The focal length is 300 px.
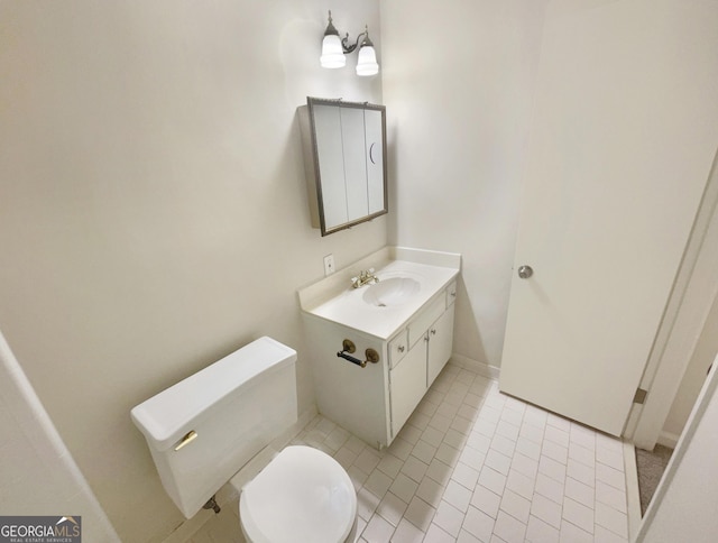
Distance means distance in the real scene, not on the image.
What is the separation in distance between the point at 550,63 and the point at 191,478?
2.01 m

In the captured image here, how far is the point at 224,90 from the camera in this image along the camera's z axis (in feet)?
3.51

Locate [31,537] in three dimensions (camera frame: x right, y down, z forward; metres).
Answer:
(-0.67, 0.55, 0.61)

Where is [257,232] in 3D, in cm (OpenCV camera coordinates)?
(-43, -16, 127)

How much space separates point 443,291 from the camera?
1.75 meters

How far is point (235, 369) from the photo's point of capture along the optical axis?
109 cm

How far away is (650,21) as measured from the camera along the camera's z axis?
1042 mm

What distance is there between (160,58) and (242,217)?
21.0 inches

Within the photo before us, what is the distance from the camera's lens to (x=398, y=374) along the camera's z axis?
1422 millimetres

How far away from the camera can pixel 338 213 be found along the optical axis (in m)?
1.53

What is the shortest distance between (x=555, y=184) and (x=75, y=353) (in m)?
1.88

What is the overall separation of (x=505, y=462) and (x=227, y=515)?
1335 millimetres

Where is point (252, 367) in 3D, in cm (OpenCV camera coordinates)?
(-39, 35, 110)

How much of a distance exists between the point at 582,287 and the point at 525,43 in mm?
1168

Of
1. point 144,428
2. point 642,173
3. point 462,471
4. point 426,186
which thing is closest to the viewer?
point 144,428

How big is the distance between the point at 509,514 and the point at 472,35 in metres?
2.21

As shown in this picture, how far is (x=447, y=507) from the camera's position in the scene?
133 cm

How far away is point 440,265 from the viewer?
77.4 inches

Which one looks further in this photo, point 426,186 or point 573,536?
point 426,186

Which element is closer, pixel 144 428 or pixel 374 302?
pixel 144 428

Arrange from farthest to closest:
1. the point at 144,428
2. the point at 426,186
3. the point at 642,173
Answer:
the point at 426,186
the point at 642,173
the point at 144,428

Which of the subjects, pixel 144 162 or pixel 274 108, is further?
pixel 274 108

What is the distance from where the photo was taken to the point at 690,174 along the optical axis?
1.10 m
